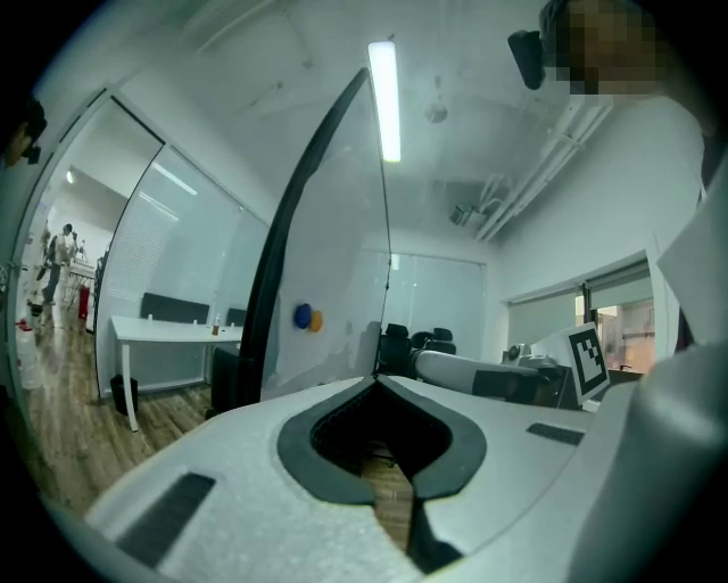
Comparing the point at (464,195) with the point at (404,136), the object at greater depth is the point at (464,195).
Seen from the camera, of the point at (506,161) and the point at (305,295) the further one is the point at (506,161).
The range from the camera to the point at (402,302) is 2.66 meters.
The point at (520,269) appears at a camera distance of 2.04 meters.
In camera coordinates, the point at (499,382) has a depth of 0.10 meters.
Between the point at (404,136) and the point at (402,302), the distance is 2.44 meters.
